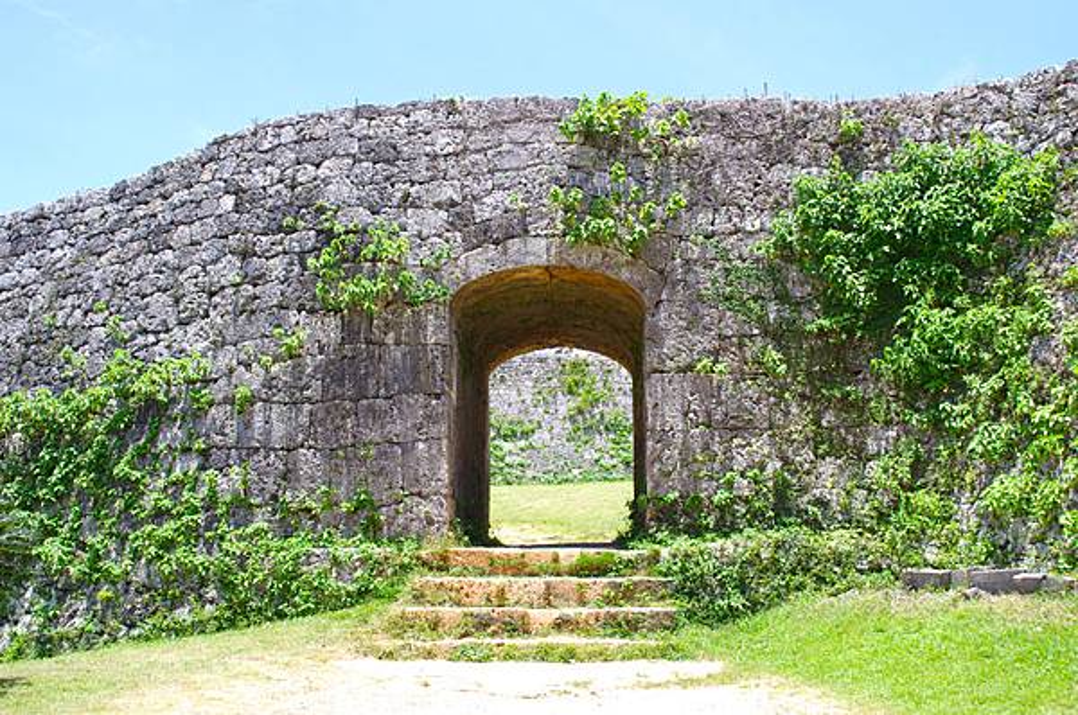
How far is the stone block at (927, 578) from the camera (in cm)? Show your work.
Edges: (901, 579), (951, 580)
Actual size ≈ 39.5 cm
Apparent size = √((951 - 901)² + (580 - 579)²) = 50 px
Focal length ≈ 1090 px
Distance from the camera = focal length × actual size / apparent size = 1090 × 39.5 / 50 = 861.1 cm
